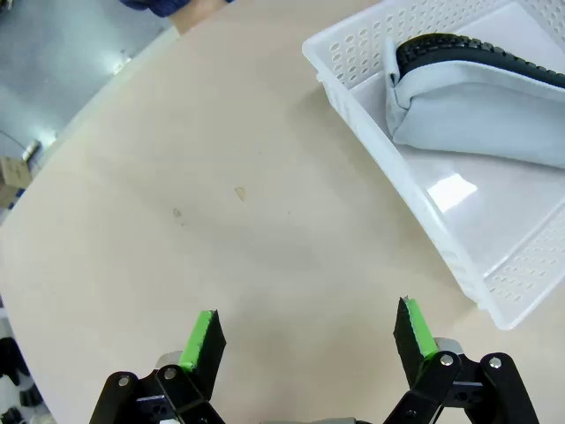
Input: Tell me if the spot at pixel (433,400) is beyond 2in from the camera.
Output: yes
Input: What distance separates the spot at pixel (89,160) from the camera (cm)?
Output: 30.0
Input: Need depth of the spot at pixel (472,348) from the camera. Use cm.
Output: 20.9
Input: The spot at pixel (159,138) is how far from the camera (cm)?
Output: 28.5
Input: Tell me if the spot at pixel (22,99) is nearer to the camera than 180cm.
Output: yes
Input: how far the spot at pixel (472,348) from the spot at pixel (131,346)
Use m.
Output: 0.297
